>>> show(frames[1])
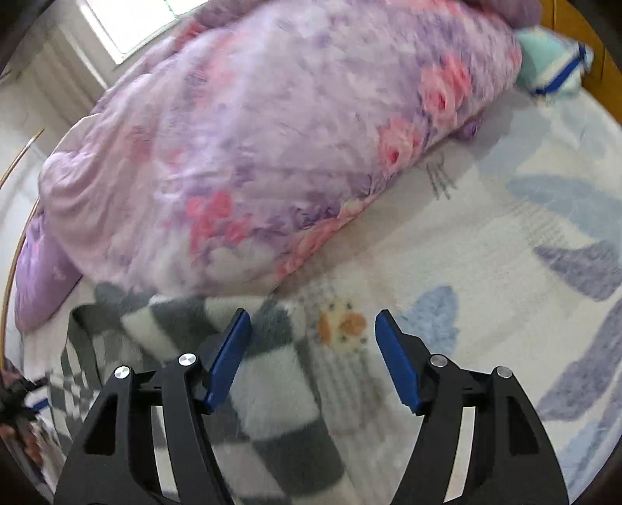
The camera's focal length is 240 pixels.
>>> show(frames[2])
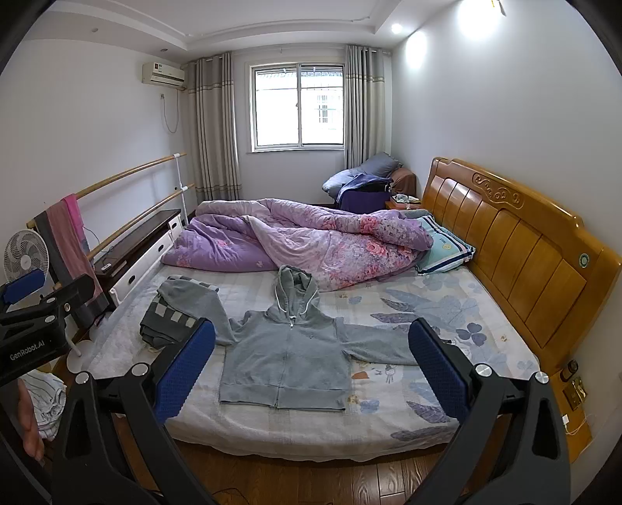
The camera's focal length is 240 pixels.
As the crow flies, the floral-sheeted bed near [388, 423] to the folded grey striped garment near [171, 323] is 34.5 inches.
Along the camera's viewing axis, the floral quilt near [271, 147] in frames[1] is 3.8 inches out.
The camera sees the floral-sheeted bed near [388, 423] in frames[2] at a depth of 22.8 inches.
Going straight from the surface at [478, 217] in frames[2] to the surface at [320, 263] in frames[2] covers 39.8 inches.
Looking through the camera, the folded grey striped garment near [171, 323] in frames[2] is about 32.3 inches away.
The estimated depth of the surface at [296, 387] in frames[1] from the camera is 3.9 inches.
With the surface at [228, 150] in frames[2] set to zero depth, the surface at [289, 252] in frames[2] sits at -75.9 inches.
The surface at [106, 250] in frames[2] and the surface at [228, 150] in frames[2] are 90.6 inches apart.
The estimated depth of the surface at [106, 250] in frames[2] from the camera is 67.5 inches.
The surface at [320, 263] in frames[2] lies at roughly 49.8 inches from the camera.
